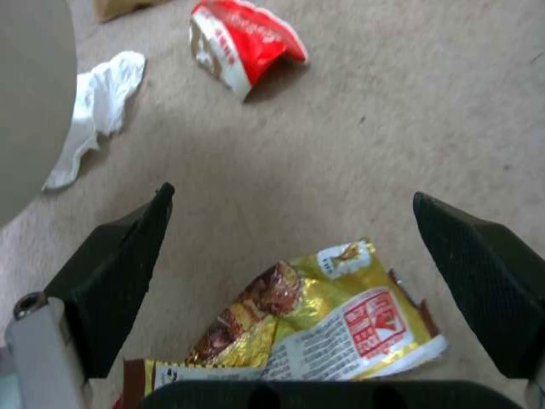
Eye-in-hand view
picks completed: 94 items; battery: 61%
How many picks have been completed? 94 items have been picked so far.
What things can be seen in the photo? Gold wrapper, red-and-white wrapper, white tissue, gripper fingers
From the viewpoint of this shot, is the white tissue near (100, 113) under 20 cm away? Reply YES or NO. NO
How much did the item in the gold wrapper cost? I can't tell the price from the photo.
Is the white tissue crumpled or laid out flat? The white tissue is crumpled.
